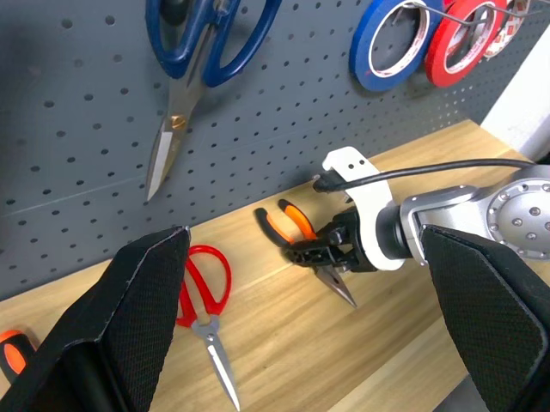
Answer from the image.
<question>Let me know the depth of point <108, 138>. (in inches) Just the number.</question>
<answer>10.9</answer>
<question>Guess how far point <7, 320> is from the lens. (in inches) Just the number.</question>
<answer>12.1</answer>
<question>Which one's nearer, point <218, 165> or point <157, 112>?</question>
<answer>point <157, 112></answer>
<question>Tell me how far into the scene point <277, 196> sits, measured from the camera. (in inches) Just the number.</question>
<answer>18.7</answer>
